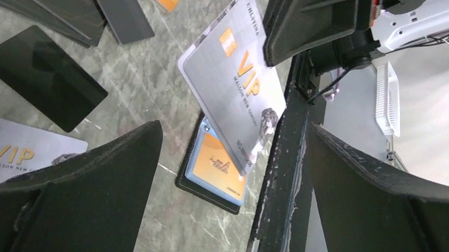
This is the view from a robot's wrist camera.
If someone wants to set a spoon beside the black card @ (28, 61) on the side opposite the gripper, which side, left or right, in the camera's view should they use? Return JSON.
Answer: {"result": "left"}
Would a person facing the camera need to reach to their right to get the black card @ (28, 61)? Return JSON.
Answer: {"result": "yes"}
